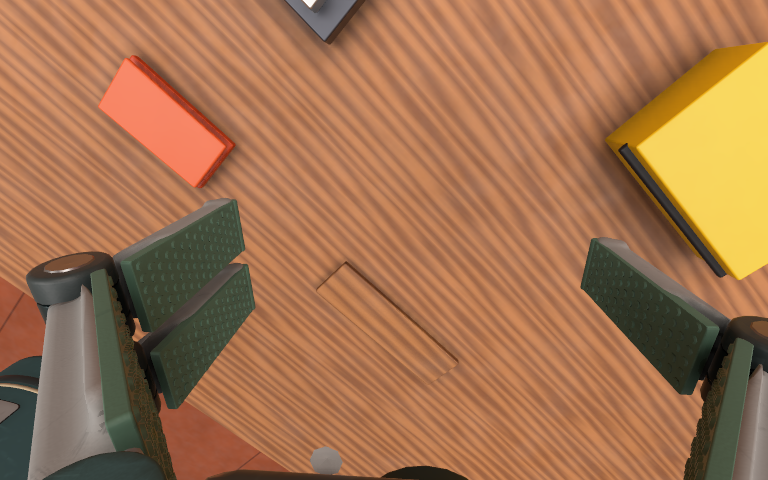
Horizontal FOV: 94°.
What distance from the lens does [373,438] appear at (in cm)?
48.2

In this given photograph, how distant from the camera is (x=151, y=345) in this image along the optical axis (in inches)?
5.07

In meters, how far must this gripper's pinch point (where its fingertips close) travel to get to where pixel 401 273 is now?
0.210

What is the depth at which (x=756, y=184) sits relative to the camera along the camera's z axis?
27.6 cm

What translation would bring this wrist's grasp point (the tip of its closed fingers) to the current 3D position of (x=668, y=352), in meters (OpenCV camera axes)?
(0.080, 0.027, -0.058)

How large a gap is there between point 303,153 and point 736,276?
397 mm

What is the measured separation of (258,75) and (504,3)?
21.4 cm

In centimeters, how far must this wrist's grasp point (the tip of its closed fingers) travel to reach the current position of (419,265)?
20.5

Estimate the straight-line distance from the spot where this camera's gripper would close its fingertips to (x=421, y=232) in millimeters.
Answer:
191

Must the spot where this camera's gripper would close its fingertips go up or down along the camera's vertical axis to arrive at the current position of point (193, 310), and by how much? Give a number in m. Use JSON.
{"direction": "down", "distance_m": 0.018}

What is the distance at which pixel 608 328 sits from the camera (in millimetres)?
391

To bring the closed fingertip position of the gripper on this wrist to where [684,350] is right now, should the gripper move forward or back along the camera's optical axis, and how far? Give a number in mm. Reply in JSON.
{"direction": "back", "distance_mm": 65}

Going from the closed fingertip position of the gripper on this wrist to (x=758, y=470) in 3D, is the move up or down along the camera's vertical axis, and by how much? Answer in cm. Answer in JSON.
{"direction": "down", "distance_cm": 3.5}

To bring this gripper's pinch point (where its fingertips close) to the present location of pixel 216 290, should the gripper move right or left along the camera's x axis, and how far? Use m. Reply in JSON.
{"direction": "left", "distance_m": 0.087}

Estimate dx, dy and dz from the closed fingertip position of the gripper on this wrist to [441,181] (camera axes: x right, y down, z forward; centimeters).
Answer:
(4.2, -6.6, 16.7)

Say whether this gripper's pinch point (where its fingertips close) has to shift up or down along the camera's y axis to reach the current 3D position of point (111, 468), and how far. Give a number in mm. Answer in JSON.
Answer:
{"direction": "down", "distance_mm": 20}

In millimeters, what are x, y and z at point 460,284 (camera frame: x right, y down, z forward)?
(82, 48, 383)

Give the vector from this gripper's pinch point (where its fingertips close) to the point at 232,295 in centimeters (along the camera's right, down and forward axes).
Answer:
(-8.4, 1.6, -0.8)

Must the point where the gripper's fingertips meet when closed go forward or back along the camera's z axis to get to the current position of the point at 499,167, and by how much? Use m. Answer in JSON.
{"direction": "forward", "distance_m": 0.158}

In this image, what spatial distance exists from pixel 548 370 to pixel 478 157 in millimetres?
267
